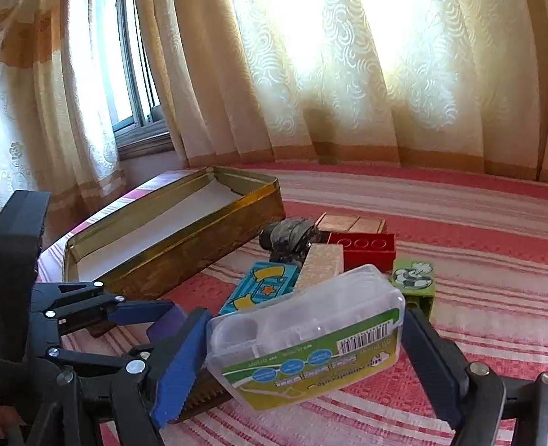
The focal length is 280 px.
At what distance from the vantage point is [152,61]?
596mm

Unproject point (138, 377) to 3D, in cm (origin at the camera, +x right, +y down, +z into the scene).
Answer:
(-4.2, 4.5, 6.7)

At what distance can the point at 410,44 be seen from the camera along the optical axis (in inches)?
12.66

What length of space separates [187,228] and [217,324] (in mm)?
181

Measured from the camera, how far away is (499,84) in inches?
10.81

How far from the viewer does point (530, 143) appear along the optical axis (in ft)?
0.91

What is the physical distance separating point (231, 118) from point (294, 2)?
280mm

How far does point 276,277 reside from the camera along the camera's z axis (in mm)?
206

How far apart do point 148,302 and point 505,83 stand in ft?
1.74

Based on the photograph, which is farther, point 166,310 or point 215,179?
point 215,179

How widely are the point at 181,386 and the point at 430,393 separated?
0.275 ft

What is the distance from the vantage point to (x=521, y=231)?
219mm

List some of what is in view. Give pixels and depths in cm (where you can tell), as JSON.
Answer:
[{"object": "purple block", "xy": [166, 324], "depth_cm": 19.4}, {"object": "clear plastic case", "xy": [306, 335]}]

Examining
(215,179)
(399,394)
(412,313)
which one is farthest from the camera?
(215,179)

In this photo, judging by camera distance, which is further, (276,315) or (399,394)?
(399,394)

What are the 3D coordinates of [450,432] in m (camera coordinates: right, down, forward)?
(0.093, 0.115, 0.094)

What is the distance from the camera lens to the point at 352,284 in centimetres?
10.2

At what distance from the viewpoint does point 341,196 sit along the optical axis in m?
0.38
